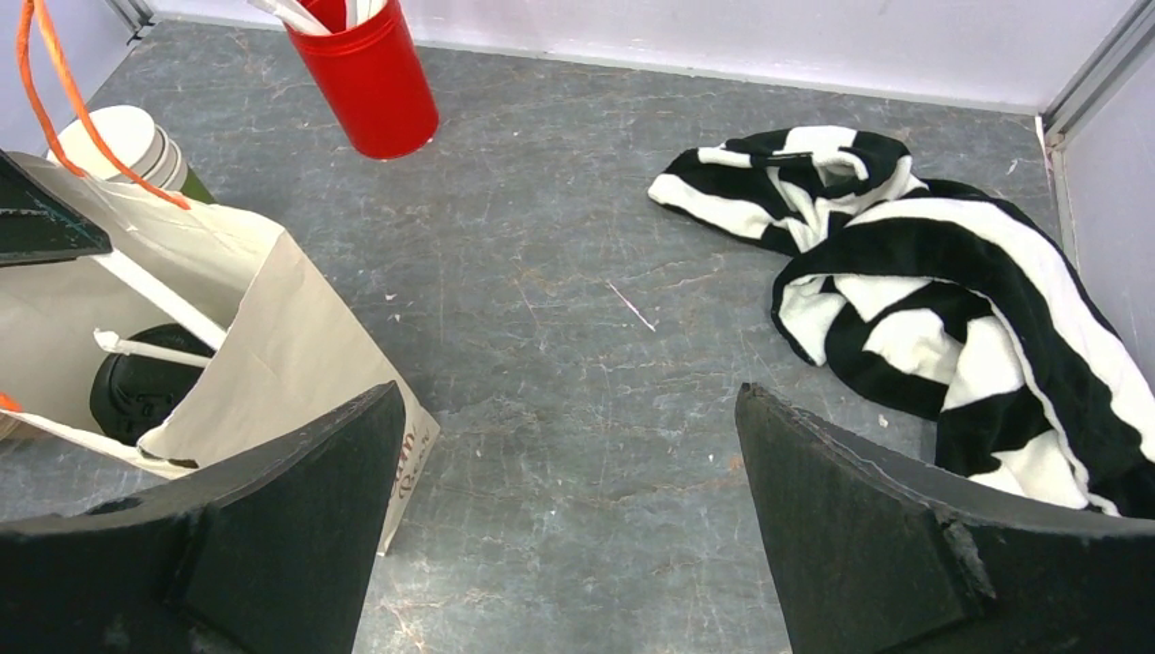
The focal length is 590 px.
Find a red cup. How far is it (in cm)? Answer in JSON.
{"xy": [362, 64], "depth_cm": 54.6}
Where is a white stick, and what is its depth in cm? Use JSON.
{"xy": [158, 350], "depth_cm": 37.2}
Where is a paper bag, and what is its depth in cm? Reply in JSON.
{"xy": [298, 360], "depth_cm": 29.5}
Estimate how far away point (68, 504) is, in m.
0.50
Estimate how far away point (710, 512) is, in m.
0.46
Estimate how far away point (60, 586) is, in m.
0.05
